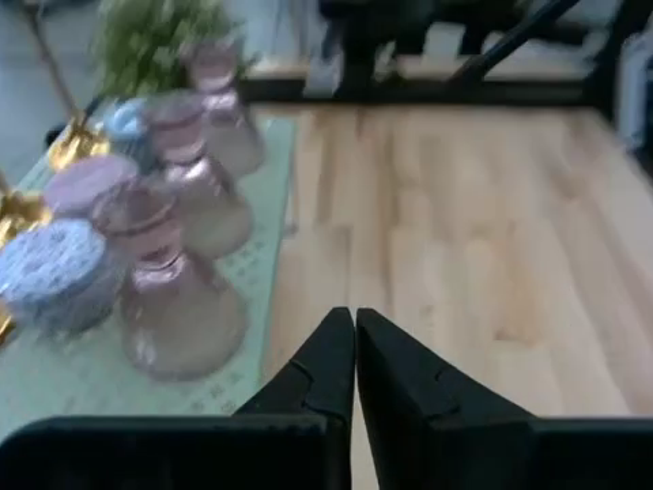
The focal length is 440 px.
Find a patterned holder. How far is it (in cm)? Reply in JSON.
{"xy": [55, 276], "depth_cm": 23.7}
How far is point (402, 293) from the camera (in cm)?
43.2
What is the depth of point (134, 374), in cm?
24.6
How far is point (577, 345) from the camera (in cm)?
38.6
